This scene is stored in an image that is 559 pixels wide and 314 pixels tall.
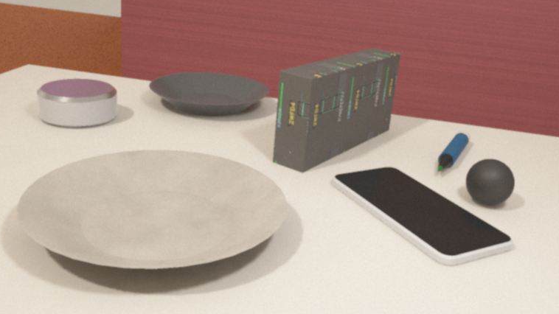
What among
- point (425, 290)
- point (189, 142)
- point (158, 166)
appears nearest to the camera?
point (425, 290)

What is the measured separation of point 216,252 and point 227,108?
0.32m

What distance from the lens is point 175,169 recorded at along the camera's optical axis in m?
0.54

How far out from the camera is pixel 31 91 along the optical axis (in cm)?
76.4

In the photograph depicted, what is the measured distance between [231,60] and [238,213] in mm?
715

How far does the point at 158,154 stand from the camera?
0.54 meters

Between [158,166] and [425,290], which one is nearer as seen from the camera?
[425,290]

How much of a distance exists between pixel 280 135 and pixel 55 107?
0.805ft

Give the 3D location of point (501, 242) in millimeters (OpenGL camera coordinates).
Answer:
(175, -67, -469)

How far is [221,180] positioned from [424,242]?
0.18m

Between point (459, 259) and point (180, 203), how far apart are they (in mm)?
226

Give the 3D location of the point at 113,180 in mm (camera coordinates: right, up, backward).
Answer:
(-141, -20, -512)

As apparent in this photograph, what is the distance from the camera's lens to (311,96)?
0.56m

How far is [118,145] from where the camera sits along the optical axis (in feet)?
2.02

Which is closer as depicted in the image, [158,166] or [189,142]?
[158,166]

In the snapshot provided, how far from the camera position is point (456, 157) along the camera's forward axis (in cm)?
63.3

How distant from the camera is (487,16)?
3.382 feet

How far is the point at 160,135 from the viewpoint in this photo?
2.142 feet

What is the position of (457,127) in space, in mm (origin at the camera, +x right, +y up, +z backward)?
(228, 37, -762)

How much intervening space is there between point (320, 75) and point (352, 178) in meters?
0.10

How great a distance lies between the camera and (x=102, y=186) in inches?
19.81

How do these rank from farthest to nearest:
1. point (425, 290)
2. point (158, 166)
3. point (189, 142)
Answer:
1. point (189, 142)
2. point (158, 166)
3. point (425, 290)
